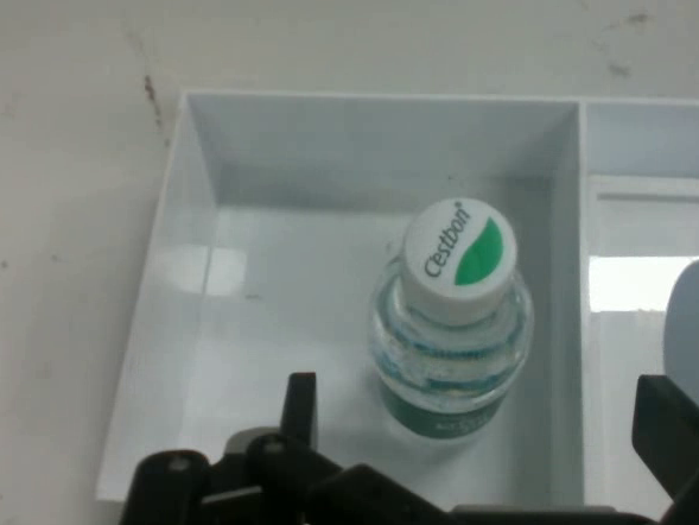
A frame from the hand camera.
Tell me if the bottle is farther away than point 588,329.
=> No.
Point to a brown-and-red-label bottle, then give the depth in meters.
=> Not visible.
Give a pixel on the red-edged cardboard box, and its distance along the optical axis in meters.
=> Not found.
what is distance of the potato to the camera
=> Not found.
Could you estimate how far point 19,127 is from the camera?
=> 0.45 m.
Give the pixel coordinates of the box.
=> 271,277
